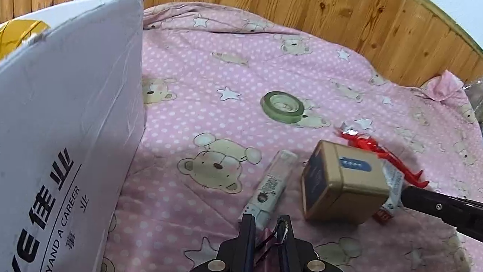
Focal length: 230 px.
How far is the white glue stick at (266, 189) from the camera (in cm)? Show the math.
Real size ~ 1.8 cm
Edge pixels: (258, 185), (280, 196)
Apparent size = sqrt((280 - 258)**2 + (196 - 185)**2) = 25 px
Distance = focal length * real size / apparent size = 230 * 1.8 / 25 = 16.6 cm
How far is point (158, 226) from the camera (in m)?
0.136
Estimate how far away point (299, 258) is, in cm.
8.6
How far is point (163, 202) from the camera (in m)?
0.148
